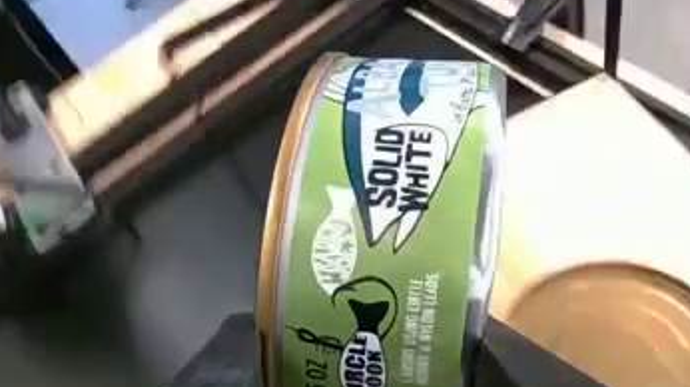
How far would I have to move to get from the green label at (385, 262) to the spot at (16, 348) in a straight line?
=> 41.5 cm
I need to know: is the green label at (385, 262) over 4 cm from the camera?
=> Yes
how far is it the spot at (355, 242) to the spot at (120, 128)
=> 46.0 cm
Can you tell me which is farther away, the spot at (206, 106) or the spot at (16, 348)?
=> The spot at (206, 106)
